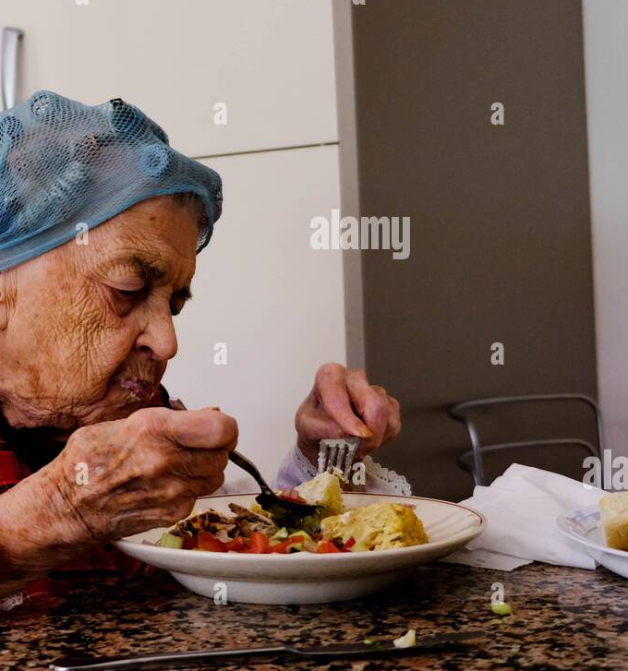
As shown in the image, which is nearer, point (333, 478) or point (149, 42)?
point (333, 478)

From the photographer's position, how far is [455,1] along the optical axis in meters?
2.11

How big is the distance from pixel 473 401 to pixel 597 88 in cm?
77

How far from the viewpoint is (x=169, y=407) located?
1.42 metres

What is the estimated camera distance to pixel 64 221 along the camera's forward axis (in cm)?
119

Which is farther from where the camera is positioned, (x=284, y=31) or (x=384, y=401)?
(x=284, y=31)

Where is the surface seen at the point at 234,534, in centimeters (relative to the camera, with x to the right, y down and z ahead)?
(-7, 17, 103)

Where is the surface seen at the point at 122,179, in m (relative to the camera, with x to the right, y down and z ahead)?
(-0.19, -0.16, 1.21)

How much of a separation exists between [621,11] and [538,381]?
0.78 m

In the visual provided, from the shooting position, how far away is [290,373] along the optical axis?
1975 mm

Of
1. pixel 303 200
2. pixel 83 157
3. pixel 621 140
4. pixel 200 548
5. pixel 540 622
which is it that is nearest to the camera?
pixel 540 622

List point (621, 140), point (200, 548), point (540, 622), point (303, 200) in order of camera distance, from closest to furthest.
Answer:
point (540, 622)
point (200, 548)
point (303, 200)
point (621, 140)

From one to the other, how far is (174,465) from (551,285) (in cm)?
152

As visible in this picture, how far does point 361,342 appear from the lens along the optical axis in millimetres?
1875

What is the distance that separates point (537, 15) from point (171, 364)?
0.98 meters

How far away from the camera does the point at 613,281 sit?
95.8 inches

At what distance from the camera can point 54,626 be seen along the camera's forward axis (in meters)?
0.87

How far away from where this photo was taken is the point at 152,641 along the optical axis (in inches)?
32.1

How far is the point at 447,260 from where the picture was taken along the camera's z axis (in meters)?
2.07

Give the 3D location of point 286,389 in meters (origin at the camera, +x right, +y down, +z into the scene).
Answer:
(-0.04, 0.09, 1.98)

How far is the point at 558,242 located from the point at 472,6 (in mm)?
502

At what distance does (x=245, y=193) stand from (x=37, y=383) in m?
0.87
